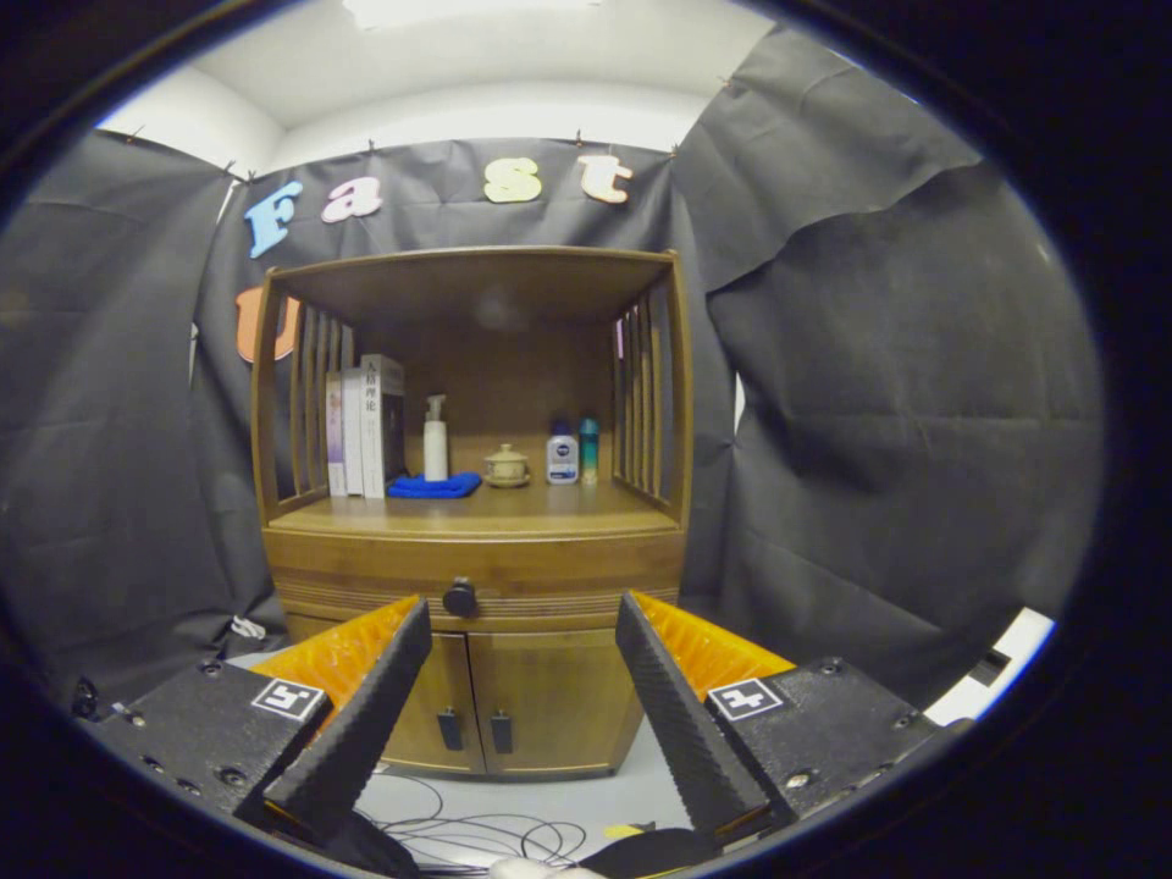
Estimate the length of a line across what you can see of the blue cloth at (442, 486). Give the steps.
True span ≈ 17.2 cm
Edge pixels: (387, 491), (480, 484)
Apparent span = √((480 - 387)² + (491 - 484)²) = 93 px
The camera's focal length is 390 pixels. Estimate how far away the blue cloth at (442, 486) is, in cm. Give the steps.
Depth = focal length · true span / apparent span = 390 · 17.2 / 93 = 72.1 cm
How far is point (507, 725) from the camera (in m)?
0.43
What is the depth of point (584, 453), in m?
0.79
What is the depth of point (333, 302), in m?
0.60
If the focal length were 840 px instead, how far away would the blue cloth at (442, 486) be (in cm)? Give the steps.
Depth = focal length · true span / apparent span = 840 · 17.2 / 93 = 155.4 cm
